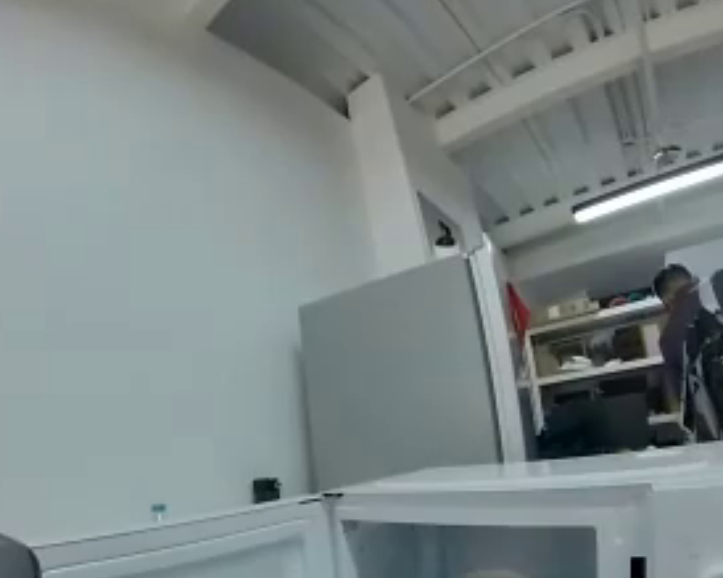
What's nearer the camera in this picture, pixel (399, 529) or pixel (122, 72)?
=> pixel (399, 529)
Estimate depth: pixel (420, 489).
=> approx. 35.1 cm
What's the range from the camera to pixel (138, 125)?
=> approx. 104.1 cm
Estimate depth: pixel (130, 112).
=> approx. 104.0 cm
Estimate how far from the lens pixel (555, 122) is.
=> approx. 246.6 cm
